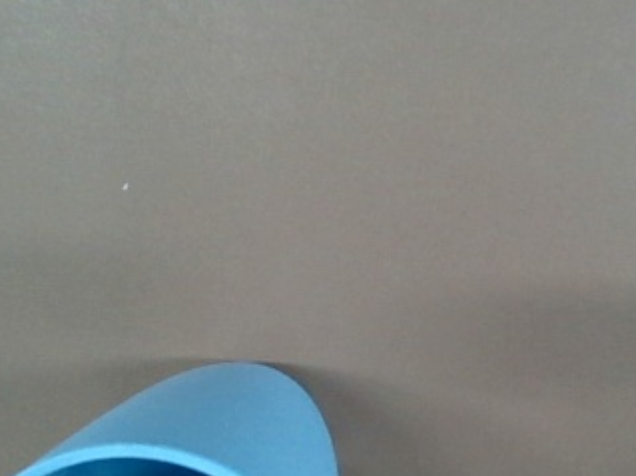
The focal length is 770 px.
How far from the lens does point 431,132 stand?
0.773ft

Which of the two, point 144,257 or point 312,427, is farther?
point 144,257

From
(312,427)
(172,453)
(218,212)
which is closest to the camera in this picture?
(172,453)

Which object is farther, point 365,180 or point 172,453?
point 365,180

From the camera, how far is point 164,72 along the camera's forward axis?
0.797ft

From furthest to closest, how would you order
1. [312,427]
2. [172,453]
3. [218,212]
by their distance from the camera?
[218,212] > [312,427] > [172,453]

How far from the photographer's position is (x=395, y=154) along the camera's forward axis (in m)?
0.24

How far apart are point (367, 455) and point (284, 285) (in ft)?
0.20

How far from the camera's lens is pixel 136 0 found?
0.792 ft

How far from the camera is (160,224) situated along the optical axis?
0.25 meters

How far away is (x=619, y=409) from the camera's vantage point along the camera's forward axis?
0.782ft

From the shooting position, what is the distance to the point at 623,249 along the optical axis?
0.763 ft

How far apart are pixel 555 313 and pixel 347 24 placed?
108 mm

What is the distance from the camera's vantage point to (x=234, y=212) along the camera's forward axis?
0.24 m

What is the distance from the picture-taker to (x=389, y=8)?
0.23 m

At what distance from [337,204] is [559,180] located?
0.223 feet

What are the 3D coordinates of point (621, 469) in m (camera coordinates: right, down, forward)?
(0.100, 0.076, 0.240)

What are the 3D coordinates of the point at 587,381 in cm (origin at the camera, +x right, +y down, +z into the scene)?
(8.7, 4.6, 23.9)

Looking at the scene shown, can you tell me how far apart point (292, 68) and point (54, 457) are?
5.28 inches

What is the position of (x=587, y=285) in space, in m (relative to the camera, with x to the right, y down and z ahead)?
(0.085, 0.015, 0.235)

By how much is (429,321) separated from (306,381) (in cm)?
4.5

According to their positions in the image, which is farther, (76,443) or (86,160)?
(86,160)

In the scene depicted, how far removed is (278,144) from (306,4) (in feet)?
0.14
